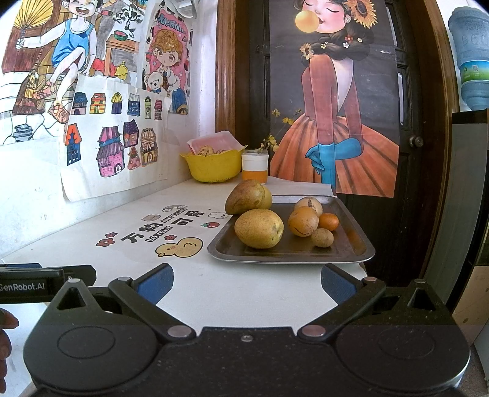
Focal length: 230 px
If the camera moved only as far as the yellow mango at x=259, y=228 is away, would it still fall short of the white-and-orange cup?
yes

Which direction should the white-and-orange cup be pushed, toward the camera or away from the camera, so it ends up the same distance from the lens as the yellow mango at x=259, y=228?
toward the camera

